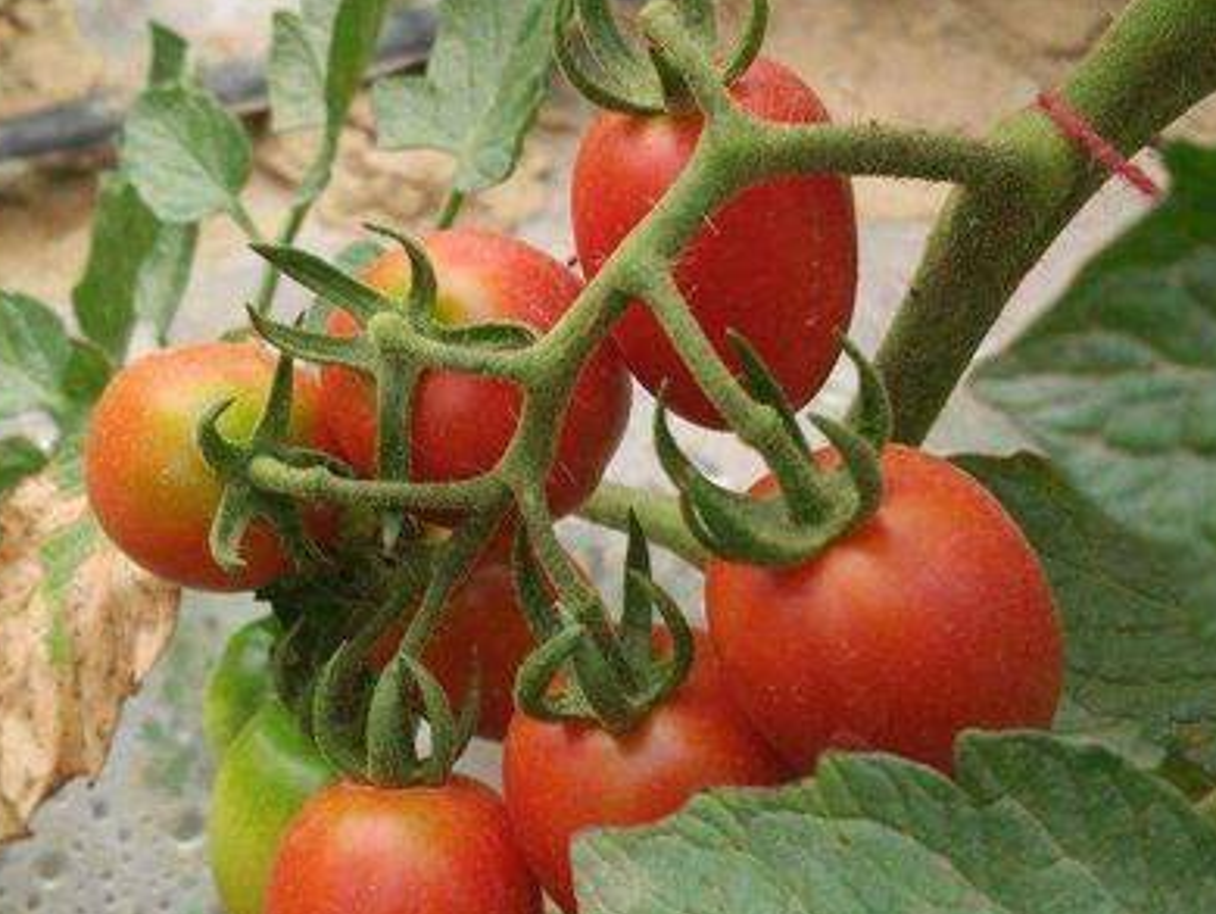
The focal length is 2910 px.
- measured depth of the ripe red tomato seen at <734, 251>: 11.6 inches
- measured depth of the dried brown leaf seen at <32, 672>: 14.1 inches
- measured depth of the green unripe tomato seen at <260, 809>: 14.3 inches
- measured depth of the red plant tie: 11.7 inches
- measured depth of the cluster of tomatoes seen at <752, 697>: 11.3 inches
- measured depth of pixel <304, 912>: 12.2 inches
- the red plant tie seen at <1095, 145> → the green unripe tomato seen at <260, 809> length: 5.3 inches
